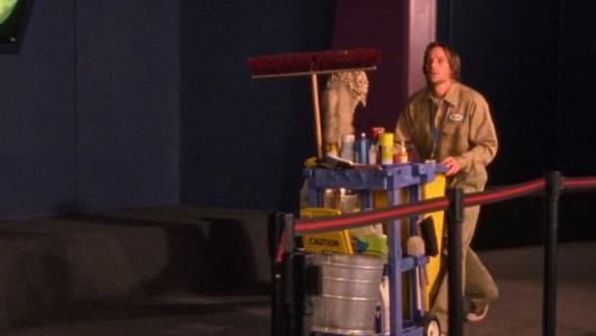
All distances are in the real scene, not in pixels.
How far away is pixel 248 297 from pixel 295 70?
2.07 m

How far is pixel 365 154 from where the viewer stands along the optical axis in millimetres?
6205

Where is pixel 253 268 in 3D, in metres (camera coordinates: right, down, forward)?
(-0.28, 0.62, 8.47)

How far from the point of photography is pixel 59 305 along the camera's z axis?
7.21 metres

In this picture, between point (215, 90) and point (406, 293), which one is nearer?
point (406, 293)

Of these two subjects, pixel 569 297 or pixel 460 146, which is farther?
pixel 569 297

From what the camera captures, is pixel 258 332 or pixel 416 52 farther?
pixel 416 52

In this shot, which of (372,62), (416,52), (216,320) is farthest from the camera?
(416,52)

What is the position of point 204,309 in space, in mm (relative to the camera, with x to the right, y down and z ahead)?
(-522, 786, 7595)

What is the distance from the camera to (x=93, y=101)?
28.7ft

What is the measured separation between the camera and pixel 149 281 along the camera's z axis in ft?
25.9

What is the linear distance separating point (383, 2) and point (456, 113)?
2.13 m

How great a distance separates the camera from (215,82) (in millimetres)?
9315

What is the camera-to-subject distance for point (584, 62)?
11.5 metres

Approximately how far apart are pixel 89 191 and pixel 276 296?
216 inches

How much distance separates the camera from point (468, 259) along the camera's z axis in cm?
690

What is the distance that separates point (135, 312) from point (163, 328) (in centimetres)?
48

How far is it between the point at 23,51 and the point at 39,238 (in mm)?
1444

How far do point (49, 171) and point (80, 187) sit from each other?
300mm

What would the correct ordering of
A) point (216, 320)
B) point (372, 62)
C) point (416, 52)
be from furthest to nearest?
point (416, 52)
point (216, 320)
point (372, 62)

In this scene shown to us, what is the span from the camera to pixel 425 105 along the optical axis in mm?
6738

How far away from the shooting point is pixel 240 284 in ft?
27.6

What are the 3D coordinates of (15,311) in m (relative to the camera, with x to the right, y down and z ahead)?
(-1.45, 0.73, 6.94)
